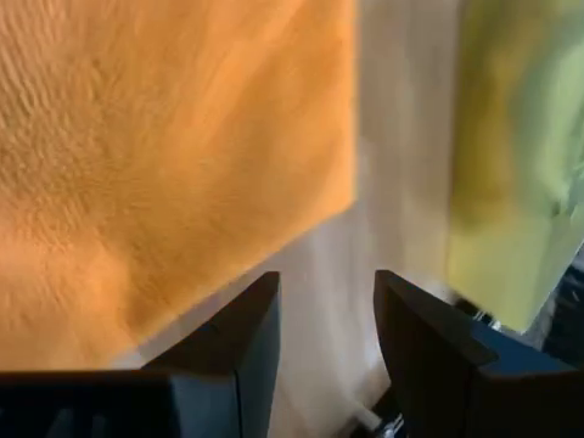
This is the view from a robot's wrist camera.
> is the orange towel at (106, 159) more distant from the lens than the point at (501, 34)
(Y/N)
N.
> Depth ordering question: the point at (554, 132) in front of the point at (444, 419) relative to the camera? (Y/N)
N.
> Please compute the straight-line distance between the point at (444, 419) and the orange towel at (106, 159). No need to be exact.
10 centimetres.
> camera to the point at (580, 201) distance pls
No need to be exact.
31 centimetres.
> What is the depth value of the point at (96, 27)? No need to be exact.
9 centimetres.
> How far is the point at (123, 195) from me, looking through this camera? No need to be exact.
11 centimetres.
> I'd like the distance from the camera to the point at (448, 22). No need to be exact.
21 centimetres.
